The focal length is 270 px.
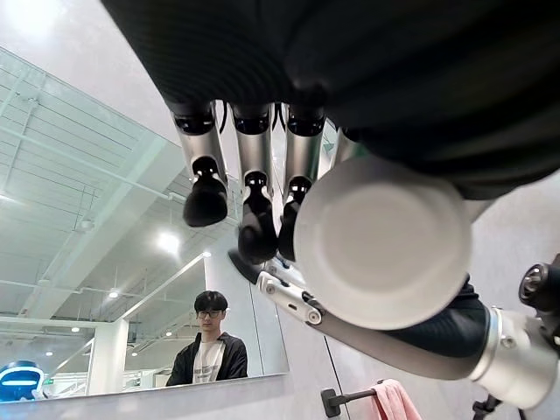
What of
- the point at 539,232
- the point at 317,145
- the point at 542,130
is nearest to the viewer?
the point at 542,130

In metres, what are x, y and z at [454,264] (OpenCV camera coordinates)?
(0.048, 0.011, 0.078)

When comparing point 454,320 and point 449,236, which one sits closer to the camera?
point 449,236

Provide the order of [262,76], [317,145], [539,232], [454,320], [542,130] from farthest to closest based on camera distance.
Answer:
[539,232] > [454,320] > [317,145] > [262,76] > [542,130]

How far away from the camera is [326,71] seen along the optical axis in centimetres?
6.0

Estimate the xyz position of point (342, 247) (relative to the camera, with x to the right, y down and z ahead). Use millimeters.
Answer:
(19, 7, 89)

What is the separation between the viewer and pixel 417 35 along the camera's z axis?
4.6 cm

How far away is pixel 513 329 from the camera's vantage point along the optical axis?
0.542 ft

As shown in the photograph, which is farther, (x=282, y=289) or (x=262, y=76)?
(x=282, y=289)

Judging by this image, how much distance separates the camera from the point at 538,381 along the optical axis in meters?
0.154

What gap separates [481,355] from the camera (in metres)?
0.160

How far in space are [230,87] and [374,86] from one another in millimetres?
42

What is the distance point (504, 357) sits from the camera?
0.159 m

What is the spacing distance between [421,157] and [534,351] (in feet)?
0.553

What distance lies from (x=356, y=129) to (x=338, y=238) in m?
0.034

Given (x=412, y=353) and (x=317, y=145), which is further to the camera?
(x=412, y=353)

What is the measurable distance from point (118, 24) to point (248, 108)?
4.8 cm

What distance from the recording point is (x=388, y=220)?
8.3cm

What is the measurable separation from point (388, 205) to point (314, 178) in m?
0.058

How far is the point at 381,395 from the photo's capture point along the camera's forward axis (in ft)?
2.724

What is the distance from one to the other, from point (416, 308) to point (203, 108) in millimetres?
99

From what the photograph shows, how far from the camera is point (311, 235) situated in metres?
0.092

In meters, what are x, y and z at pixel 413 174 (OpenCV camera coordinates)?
(0.036, -0.015, 0.077)
